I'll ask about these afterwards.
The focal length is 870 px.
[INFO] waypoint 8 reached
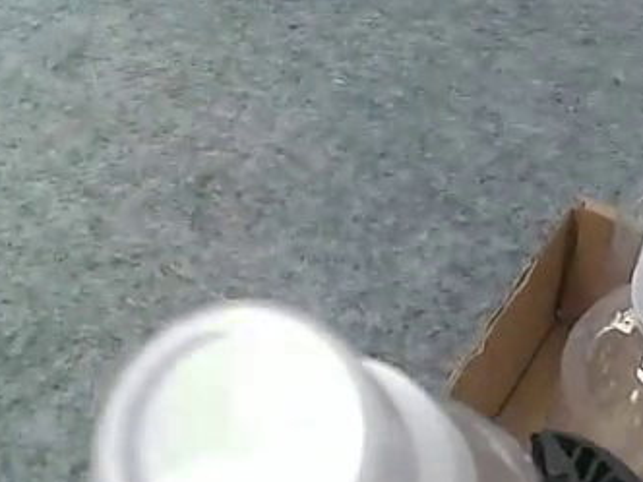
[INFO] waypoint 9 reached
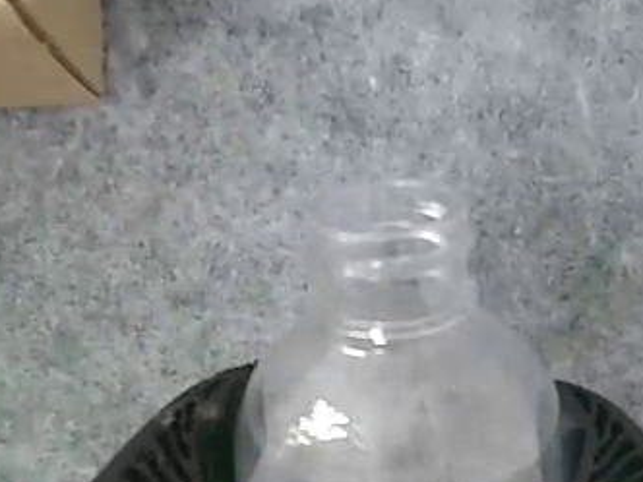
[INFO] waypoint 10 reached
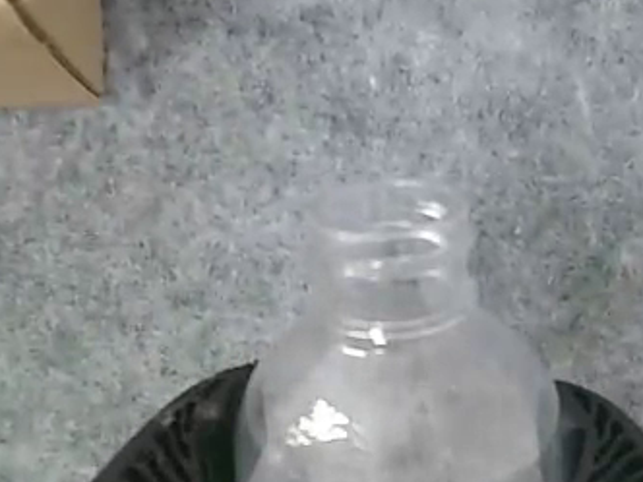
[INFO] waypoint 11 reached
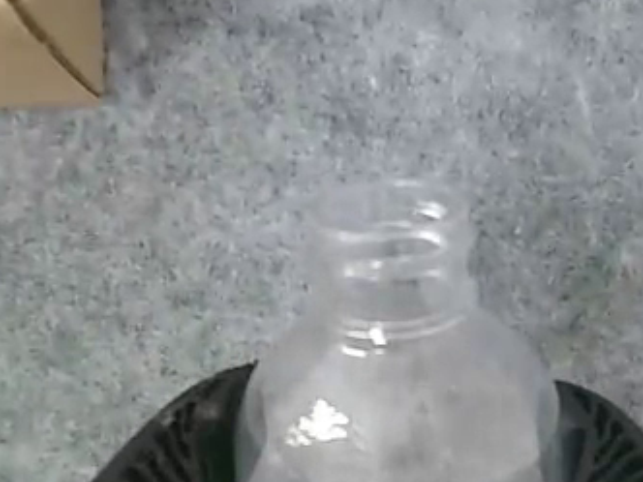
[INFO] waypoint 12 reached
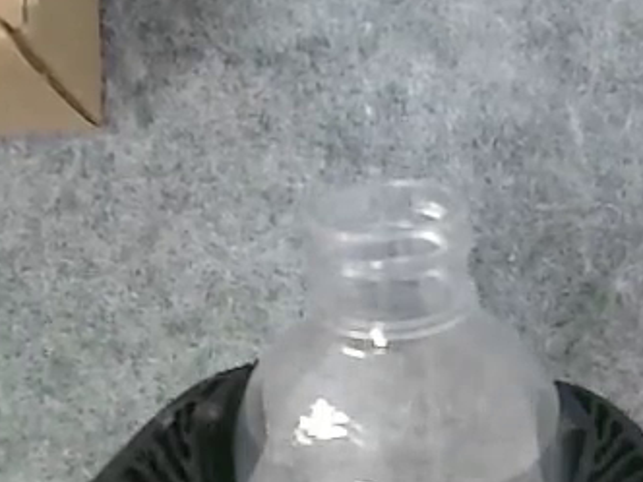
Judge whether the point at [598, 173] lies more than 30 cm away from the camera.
nope

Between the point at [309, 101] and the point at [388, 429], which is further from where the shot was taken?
the point at [309, 101]

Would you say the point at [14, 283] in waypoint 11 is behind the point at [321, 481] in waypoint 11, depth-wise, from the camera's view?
yep

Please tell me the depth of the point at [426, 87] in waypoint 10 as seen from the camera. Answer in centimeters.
19.6 cm

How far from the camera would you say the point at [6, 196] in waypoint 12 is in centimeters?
19.5 cm

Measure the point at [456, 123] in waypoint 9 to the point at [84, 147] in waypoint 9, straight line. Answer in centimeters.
8.0 cm

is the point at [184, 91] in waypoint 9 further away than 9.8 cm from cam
yep

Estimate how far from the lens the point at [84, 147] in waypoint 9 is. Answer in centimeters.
19.5 cm

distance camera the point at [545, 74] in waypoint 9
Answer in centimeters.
19.6 cm

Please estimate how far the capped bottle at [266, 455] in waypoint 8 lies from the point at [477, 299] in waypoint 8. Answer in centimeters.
23.1 cm

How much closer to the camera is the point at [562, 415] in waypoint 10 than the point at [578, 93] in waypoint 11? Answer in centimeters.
7.0 cm

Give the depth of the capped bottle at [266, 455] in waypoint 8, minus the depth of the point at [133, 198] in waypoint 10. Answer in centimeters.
-12.4 cm

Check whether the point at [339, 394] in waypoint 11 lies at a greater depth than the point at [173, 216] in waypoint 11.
nope

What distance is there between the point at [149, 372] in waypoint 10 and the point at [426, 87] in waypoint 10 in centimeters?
8.6 cm

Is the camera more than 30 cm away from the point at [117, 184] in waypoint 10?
nope

